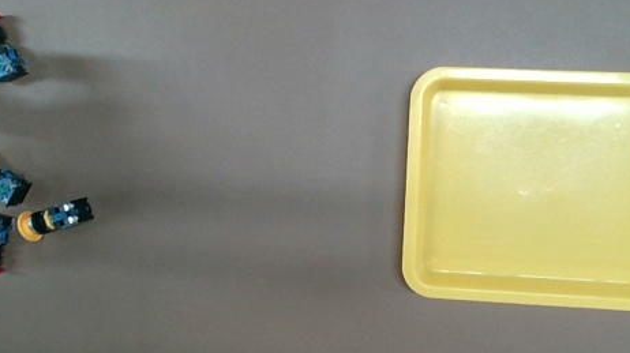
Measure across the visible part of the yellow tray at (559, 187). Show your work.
Actual span ≈ 26.4 cm
Opposite edges: (556, 305), (568, 72)
Apparent span = √((568 - 556)² + (305 - 72)²) = 233 px
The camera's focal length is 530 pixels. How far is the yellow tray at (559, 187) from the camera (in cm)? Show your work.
Distance from the camera = focal length × actual span / apparent span = 530 × 26.4 / 233 = 60.1 cm
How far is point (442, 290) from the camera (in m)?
0.616
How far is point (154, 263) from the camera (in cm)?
67.9
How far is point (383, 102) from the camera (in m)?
0.618
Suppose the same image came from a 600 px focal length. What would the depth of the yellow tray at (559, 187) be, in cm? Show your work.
Distance from the camera = focal length × actual span / apparent span = 600 × 26.4 / 233 = 68.0 cm
